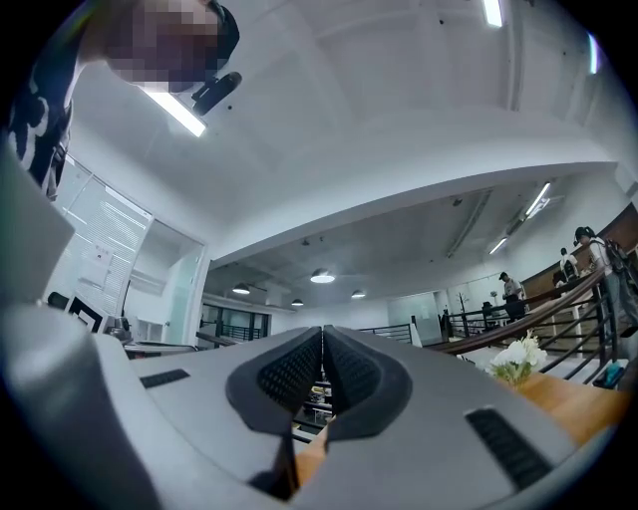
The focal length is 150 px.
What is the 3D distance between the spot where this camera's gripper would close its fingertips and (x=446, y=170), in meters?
1.610

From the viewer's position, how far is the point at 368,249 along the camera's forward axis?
459.3cm

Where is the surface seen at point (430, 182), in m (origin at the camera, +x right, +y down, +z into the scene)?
(0.906, -0.591, 1.030)

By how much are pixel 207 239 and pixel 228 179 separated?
4.185 ft

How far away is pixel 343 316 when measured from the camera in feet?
22.576

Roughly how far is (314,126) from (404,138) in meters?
1.335

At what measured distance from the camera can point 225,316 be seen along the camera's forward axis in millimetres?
6262

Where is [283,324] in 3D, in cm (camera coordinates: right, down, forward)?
(-204.4, 384.3, 763.0)

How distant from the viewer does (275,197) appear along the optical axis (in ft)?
6.656

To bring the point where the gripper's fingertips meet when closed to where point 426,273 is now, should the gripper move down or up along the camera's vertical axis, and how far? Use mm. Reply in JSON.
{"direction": "down", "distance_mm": 763}

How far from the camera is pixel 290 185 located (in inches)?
77.52

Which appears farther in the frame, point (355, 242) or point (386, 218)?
point (355, 242)

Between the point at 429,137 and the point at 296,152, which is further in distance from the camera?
the point at 296,152

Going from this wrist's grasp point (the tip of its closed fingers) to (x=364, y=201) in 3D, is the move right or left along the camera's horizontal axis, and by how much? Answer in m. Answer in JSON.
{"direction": "right", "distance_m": 0.385}

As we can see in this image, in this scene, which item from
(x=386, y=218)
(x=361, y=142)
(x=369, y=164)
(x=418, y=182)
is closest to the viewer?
(x=418, y=182)

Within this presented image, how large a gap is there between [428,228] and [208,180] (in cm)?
550.2

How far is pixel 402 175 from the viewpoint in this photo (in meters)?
1.188

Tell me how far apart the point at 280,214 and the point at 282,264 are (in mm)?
3806

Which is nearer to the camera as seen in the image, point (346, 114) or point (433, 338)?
point (346, 114)

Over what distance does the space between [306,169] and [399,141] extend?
1.247 meters

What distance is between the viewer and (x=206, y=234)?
2.219 m

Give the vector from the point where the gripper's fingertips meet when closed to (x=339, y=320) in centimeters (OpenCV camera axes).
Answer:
(88.0, 316.5, 678.7)

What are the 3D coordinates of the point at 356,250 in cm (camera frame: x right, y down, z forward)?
(109.4, -9.5, 462.9)

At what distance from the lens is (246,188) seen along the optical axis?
9.022 ft

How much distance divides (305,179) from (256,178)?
135.2 centimetres

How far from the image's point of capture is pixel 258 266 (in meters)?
5.509

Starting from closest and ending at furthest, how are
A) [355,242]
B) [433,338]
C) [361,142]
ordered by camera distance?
[361,142]
[355,242]
[433,338]
